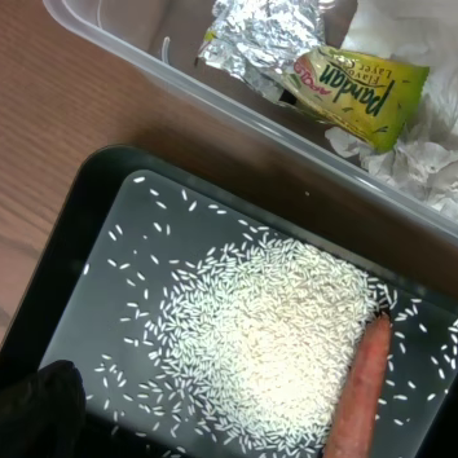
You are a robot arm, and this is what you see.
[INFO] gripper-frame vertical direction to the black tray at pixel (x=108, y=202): down
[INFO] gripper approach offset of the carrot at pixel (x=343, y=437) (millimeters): 100
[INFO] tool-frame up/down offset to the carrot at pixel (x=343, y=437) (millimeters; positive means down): 148
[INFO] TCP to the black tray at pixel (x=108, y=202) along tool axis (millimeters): 170
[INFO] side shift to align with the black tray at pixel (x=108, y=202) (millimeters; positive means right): -103
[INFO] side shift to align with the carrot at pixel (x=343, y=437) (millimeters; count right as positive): 41
